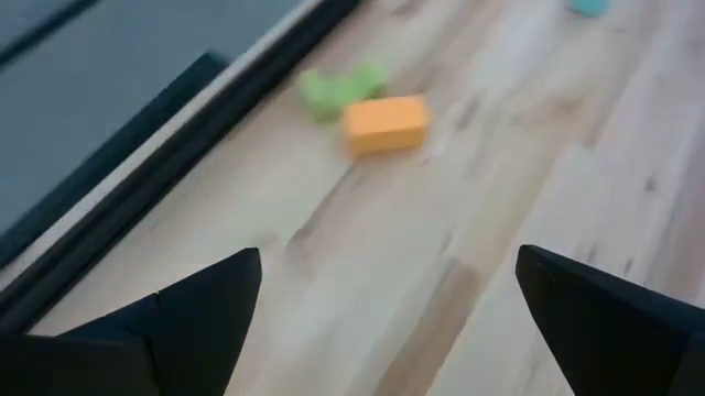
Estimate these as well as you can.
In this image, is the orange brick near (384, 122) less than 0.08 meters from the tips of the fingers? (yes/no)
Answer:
No
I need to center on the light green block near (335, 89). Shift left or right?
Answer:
left
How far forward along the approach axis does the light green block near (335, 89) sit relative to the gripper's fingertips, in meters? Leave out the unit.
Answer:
0.224
